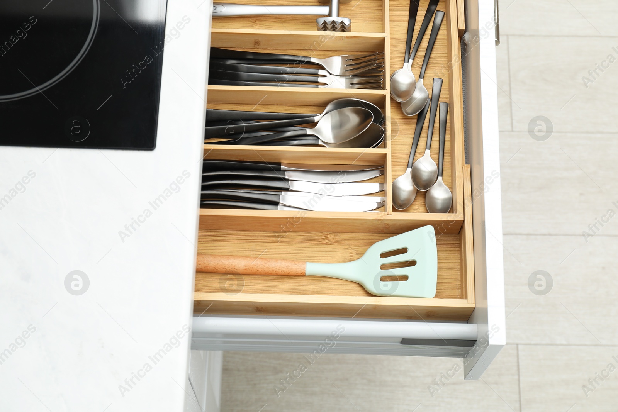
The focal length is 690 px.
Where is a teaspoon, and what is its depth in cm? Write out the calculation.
Location: (426, 162)
Edges: (422, 191), (437, 77)
Size in pixels = sqrt((437 - 422)^2 + (191 - 77)^2) = 115 px
True size: about 13.5 cm
Distance = focal length * true size / size in pixels = 690 * 13.5 / 115 = 81.0 cm
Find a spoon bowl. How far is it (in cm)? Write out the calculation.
Location: (403, 190)
Edges: (400, 209), (408, 167)
Size in pixels = sqrt((408 - 400)^2 + (209 - 167)^2) = 43 px
True size: about 5.1 cm
Distance = focal length * true size / size in pixels = 690 * 5.1 / 43 = 81.8 cm
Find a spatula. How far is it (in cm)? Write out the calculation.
Location: (355, 268)
Edges: (196, 268), (437, 265)
Size in pixels = sqrt((437 - 196)^2 + (268 - 265)^2) = 241 px
True size: about 27.1 cm
Distance = focal length * true size / size in pixels = 690 * 27.1 / 241 = 77.6 cm
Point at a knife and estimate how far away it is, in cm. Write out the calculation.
Location: (306, 195)
Edges: (216, 190), (384, 200)
Size in pixels = sqrt((384 - 216)^2 + (200 - 190)^2) = 168 px
True size: about 19.8 cm
Distance = focal length * true size / size in pixels = 690 * 19.8 / 168 = 81.3 cm
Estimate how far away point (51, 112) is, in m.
0.63
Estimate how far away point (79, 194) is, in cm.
61.1
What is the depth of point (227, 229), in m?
0.82
